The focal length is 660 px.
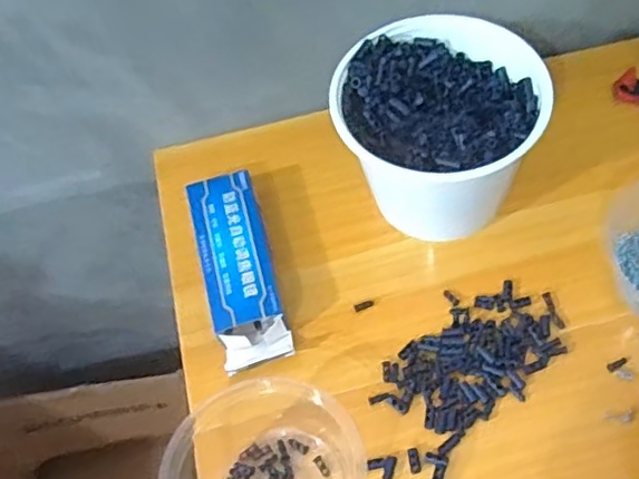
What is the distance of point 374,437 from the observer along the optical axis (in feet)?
1.595

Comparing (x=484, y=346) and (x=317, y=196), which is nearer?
(x=484, y=346)

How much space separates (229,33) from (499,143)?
0.840ft

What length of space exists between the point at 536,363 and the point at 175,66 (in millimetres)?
401

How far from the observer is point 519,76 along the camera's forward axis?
54.5 centimetres

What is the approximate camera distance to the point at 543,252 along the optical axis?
55.5 cm

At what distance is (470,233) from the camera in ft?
1.894

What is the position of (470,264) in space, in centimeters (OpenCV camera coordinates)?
(13.2, 2.3, 55.7)

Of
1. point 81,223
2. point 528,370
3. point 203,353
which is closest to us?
point 528,370

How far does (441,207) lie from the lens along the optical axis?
1.862 ft

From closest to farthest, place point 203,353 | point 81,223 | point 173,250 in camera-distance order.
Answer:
point 203,353
point 173,250
point 81,223

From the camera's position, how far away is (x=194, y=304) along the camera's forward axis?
58.0cm

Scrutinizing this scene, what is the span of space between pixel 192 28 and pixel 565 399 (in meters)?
0.428

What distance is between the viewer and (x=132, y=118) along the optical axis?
2.181 ft

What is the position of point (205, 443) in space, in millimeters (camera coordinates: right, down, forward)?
(-86, 160, 507)

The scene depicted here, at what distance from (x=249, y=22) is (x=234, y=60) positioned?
41 millimetres

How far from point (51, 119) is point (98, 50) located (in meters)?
0.085

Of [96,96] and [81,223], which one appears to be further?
[81,223]

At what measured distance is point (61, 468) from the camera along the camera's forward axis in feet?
3.259

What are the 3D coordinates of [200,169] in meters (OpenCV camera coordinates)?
(-0.108, -0.060, 0.667)

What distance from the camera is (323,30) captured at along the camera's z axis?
25.43 inches

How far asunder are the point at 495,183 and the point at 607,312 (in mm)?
147
